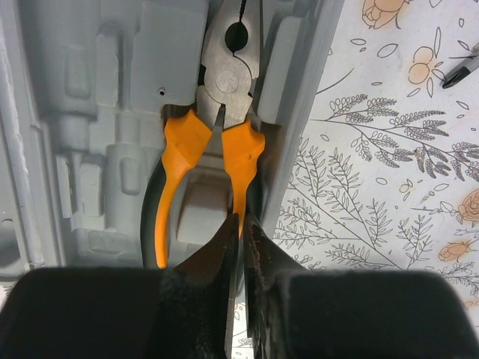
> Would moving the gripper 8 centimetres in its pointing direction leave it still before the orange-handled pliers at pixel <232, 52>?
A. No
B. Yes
A.
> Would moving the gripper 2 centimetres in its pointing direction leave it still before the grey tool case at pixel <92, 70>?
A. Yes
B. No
A.
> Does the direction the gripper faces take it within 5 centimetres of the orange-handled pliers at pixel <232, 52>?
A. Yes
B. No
B.
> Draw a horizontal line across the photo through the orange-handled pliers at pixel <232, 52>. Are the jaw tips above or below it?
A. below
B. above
A.
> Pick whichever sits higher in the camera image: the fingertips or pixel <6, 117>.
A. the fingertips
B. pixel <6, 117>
B.
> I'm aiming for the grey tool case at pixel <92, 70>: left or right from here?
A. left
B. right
A.
